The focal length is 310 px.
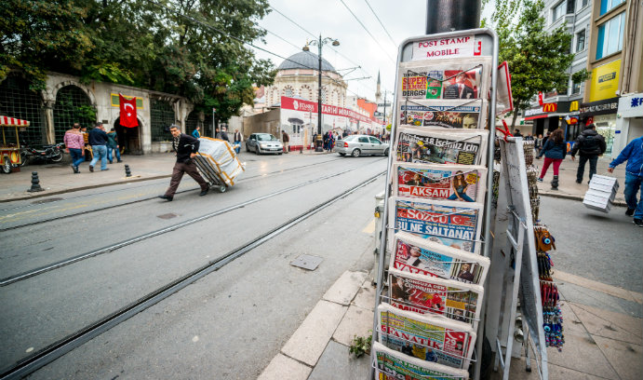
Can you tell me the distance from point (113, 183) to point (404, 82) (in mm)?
10506

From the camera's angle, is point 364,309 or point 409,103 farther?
point 364,309

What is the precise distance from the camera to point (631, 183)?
6.19 meters

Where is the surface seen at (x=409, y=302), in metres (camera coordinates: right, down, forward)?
(0.54, 0.68, 1.87)

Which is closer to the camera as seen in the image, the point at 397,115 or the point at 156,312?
the point at 397,115

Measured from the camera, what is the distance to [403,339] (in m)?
1.85

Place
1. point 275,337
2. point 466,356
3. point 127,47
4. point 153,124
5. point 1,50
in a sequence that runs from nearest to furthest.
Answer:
1. point 466,356
2. point 275,337
3. point 1,50
4. point 127,47
5. point 153,124

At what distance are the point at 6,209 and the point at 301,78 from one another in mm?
52811

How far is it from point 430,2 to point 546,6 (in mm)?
37424

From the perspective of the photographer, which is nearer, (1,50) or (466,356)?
(466,356)

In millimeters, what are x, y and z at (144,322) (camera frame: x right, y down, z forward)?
(-1623, 1217, 2805)

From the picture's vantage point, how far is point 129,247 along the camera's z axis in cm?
449

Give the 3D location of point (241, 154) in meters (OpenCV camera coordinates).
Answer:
(-6.21, -2.78, 23.70)

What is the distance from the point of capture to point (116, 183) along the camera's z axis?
9.84 metres

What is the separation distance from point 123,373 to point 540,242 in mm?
3009

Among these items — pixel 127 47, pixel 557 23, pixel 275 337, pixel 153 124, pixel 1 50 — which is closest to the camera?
pixel 275 337

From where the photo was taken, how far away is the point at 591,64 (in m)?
21.2

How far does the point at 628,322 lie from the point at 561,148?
336 inches

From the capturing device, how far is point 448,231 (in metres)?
1.90

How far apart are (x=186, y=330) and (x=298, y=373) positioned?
1144 mm

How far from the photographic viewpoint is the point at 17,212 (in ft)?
21.0

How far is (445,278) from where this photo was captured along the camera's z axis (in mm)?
1768

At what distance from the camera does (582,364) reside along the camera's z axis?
2205mm
